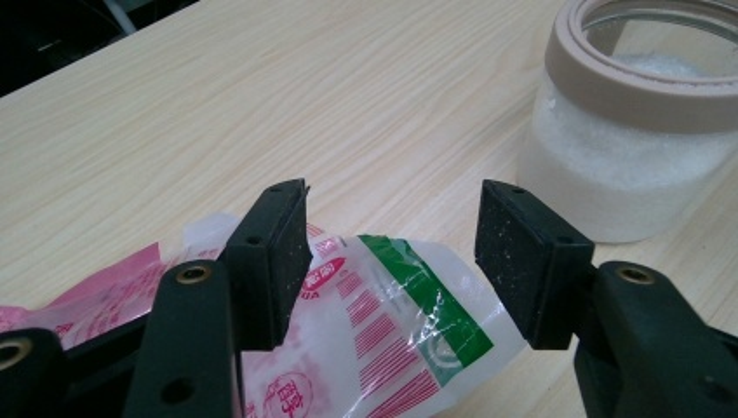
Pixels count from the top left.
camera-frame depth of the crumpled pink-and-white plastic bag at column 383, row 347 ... 13.2 centimetres
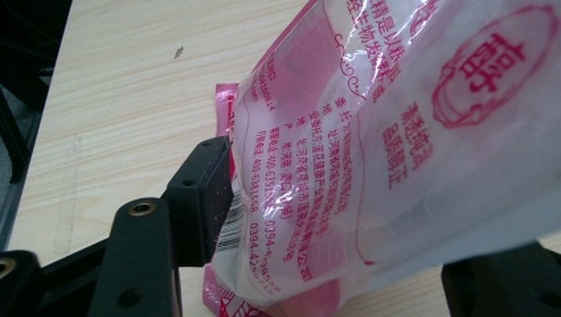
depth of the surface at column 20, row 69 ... 108.0 centimetres
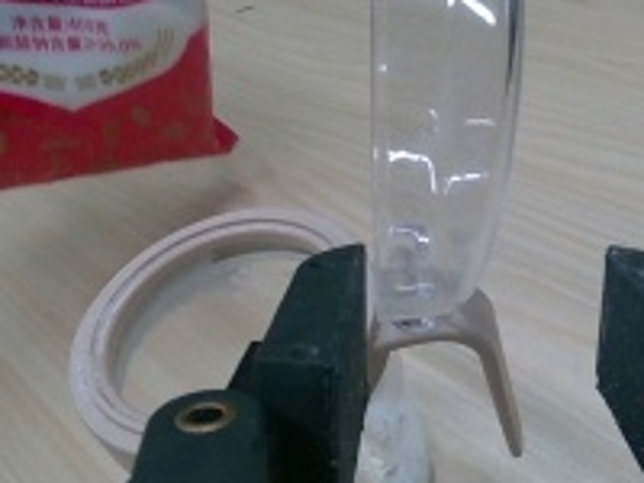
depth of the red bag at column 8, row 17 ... 26.5 centimetres
